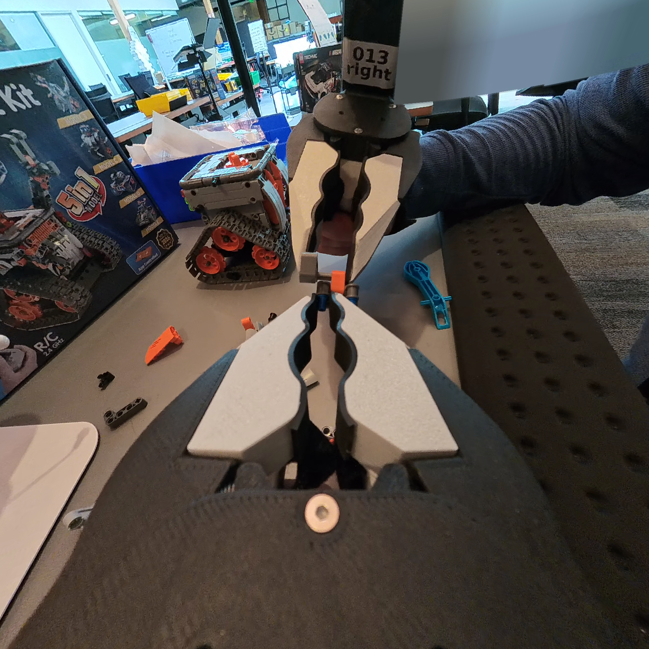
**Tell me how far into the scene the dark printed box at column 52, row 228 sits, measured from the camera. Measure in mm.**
It's about 299 mm away.

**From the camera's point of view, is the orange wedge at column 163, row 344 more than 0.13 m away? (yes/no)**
yes

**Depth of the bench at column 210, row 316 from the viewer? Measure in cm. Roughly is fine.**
Estimated at 31 cm.

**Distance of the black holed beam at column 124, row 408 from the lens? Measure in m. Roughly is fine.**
Somewhere near 0.24 m.

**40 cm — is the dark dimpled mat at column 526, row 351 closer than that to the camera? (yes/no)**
yes

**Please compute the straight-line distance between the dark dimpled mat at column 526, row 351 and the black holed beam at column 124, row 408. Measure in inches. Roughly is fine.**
About 13 in apart.

